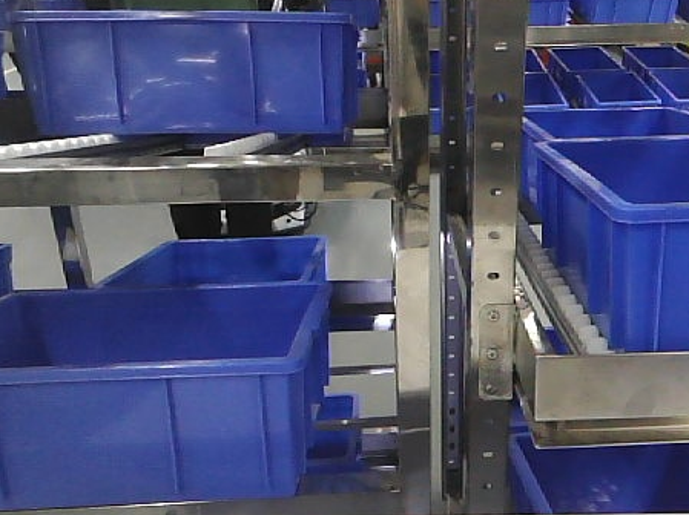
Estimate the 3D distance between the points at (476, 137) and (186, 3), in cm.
206.2
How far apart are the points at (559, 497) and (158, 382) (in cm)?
81.2
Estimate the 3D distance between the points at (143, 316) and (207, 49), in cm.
41.1
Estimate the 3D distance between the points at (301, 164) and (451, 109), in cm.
74.8
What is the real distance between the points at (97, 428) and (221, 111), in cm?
49.9
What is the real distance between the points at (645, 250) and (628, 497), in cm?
80.9
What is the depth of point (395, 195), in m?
0.762
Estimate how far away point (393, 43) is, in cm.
69.4
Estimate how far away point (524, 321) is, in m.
0.839
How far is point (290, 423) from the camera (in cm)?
85.9
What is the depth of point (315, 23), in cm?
109.3
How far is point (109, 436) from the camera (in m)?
0.844
